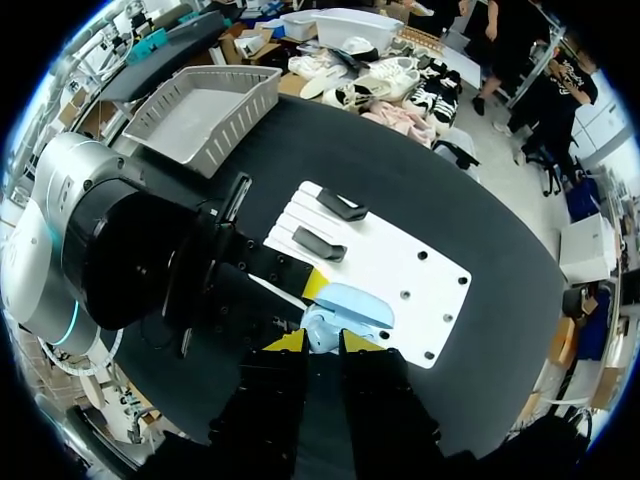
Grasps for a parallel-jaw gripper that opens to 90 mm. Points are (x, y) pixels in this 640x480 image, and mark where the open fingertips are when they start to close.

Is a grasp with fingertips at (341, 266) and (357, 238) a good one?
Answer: No

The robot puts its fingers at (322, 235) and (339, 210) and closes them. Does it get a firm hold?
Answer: No

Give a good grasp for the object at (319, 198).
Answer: [[332, 223], [347, 198]]

